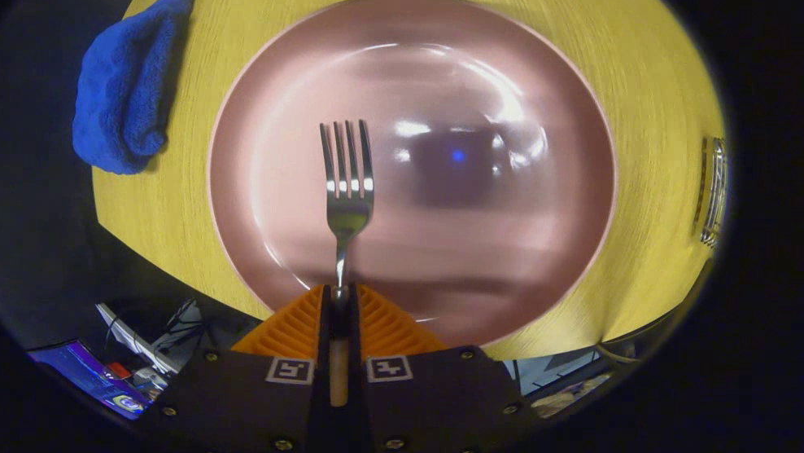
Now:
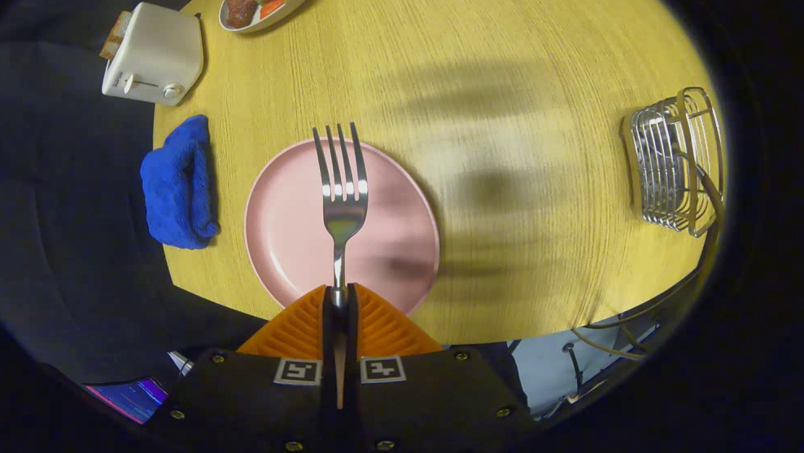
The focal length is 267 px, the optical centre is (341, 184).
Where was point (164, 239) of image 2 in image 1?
[87, 156]
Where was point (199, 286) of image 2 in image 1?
[127, 232]
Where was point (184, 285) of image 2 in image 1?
[110, 227]
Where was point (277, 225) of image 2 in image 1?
[276, 142]
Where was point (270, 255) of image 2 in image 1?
[248, 198]
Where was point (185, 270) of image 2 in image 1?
[111, 207]
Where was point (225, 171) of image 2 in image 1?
[199, 54]
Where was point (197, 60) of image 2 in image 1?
out of view
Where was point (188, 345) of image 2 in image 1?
[118, 297]
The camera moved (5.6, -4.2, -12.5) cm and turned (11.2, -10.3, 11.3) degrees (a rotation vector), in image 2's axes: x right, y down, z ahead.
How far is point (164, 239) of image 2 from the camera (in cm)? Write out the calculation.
Match in image 1: (87, 156)
Lens distortion: too large to triangulate
Depth ~ 32.8 cm
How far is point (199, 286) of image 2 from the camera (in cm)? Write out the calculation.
Match in image 1: (127, 232)
Lens distortion: too large to triangulate
Depth ~ 37.9 cm
